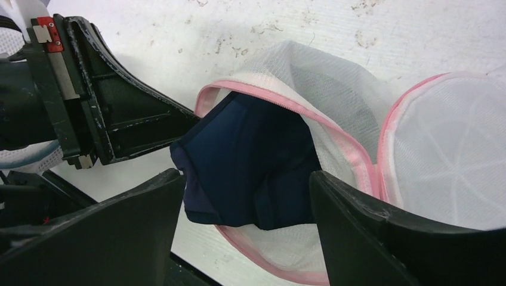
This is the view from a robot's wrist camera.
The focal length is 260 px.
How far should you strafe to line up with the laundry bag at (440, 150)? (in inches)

Around 6.9 inches right.

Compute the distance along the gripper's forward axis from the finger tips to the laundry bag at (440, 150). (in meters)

That'd be 0.062 meters.

